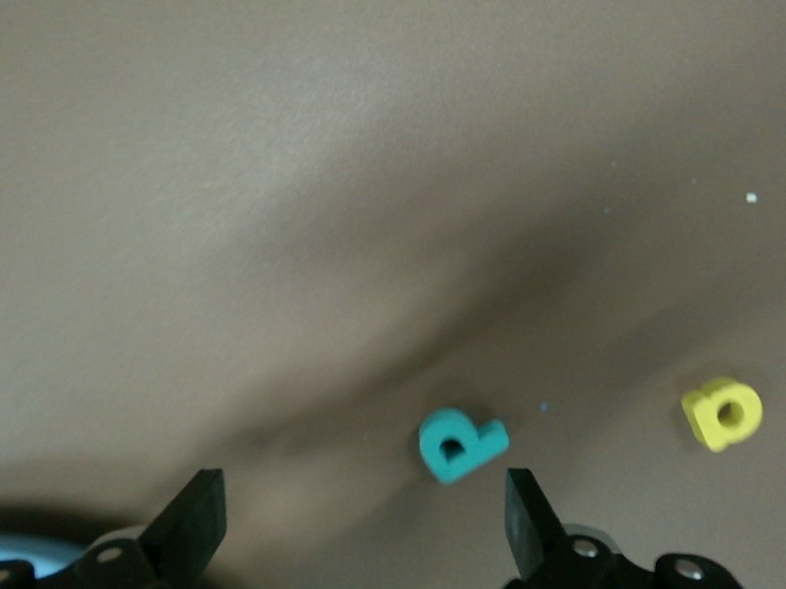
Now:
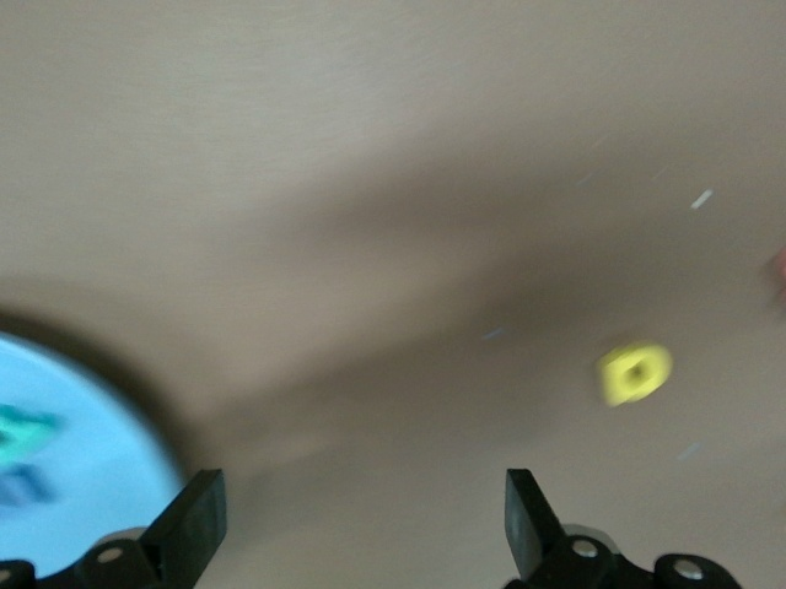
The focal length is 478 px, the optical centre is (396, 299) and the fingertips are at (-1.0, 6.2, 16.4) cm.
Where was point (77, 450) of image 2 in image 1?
out of view
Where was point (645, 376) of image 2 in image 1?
[740, 416]
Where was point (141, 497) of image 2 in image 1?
out of view
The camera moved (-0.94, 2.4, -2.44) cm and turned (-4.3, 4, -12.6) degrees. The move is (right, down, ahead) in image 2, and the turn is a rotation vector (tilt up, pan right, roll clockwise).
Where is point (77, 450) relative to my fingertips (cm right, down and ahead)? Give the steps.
Match in image 1: out of view, so can't triangulate
Depth by eye ≈ 22.0 cm
Right of the camera ≈ -14.9 cm
Down from the camera ≈ 7.1 cm
From the fingertips = (right, down, depth) - fingertips = (-14.9, 7.1, 22.0) - (-1.0, 6.2, 16.4) = (-13.9, 0.9, 5.6) cm
Would closing now pinch that exact spot? no
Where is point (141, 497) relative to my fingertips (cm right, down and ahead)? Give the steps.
Match in image 1: out of view, so can't triangulate
Depth by eye ≈ 22.8 cm
Right of the camera ≈ -12.3 cm
Down from the camera ≈ 9.6 cm
From the fingertips = (right, down, depth) - fingertips = (-12.3, 9.6, 22.8) - (-1.0, 6.2, 16.4) = (-11.3, 3.4, 6.4) cm
Would closing now pinch that exact spot? no
